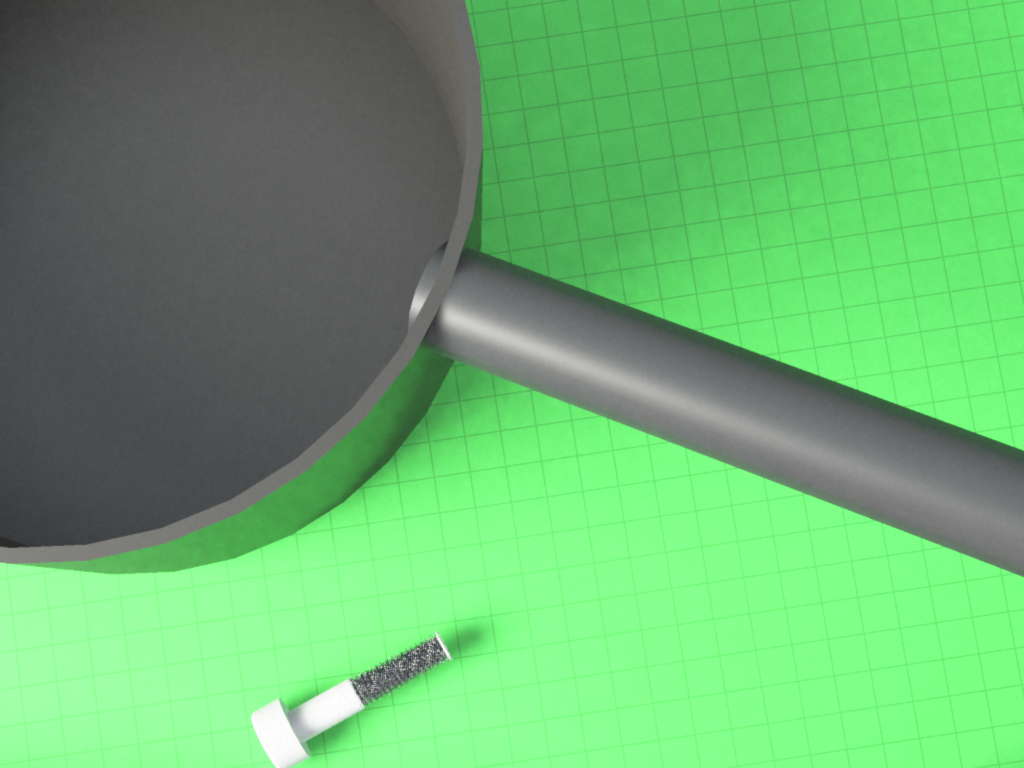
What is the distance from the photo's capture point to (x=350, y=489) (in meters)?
0.46

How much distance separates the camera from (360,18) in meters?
0.49

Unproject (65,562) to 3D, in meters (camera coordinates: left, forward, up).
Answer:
(0.085, 0.383, -0.034)

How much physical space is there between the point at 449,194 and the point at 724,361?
126mm

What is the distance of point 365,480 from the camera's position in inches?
18.57

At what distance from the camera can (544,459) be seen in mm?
476

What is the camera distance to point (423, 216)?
0.48m

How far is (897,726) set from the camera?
18.37 inches

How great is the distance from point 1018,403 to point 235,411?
0.605ft

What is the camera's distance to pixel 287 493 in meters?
0.40

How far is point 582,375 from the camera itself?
0.38 m

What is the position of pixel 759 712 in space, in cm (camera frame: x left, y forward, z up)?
(-5.7, 46.7, -7.6)

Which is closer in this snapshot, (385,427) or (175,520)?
(385,427)

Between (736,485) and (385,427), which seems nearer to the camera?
(385,427)

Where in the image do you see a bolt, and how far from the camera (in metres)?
[339, 702], 0.457 metres

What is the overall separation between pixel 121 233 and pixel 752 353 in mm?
174

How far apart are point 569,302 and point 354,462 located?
0.07 m
